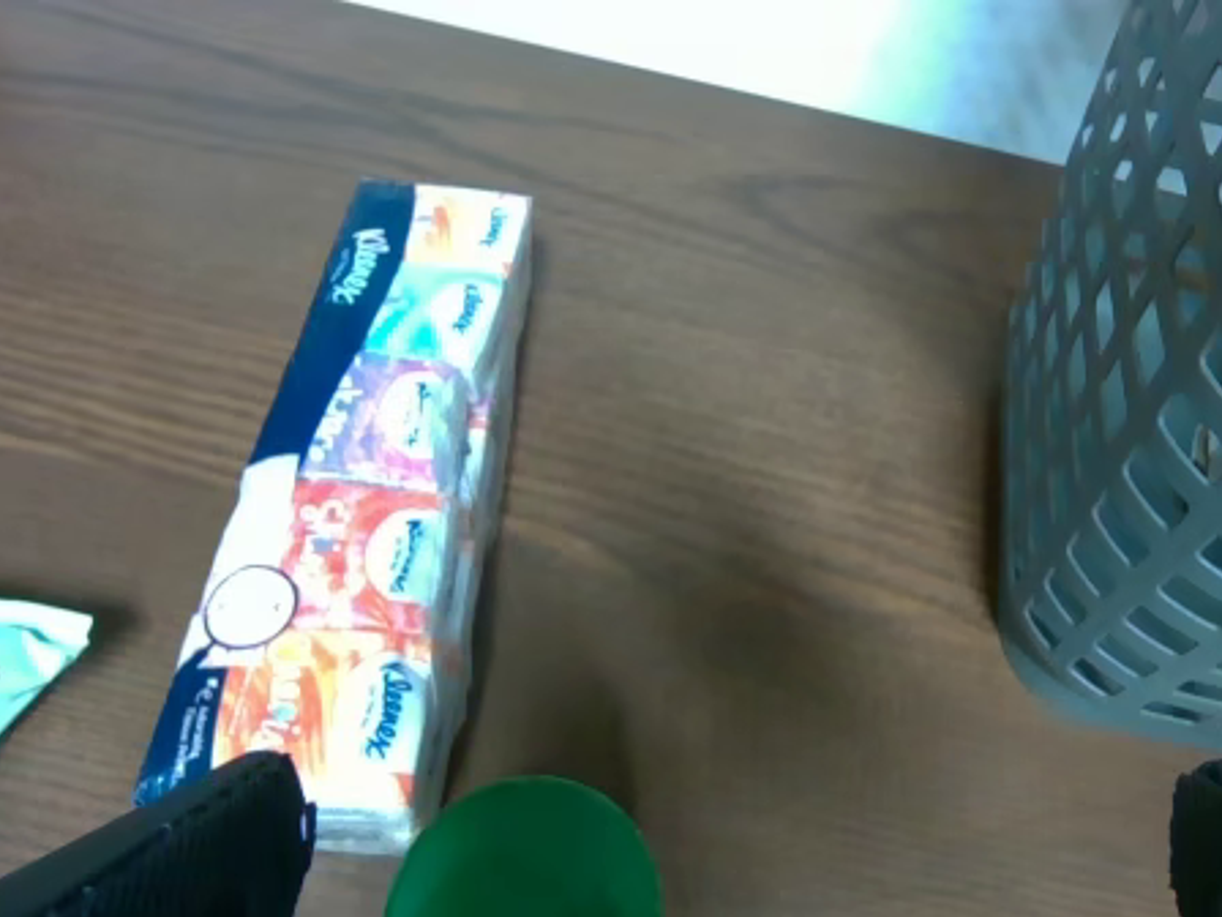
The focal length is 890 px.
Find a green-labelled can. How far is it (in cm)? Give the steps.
Position in the image: (527, 896)
Endpoints: (396, 880), (658, 880)
Size in the image = 658 − 396 = 262 px
Real size ≈ 6.2 cm
Depth = focal length × real size ÷ size in the image = 890 × 6.2 ÷ 262 = 21.1 cm
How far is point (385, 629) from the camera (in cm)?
27.2
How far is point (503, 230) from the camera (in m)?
0.376
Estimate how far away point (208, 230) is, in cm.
42.4
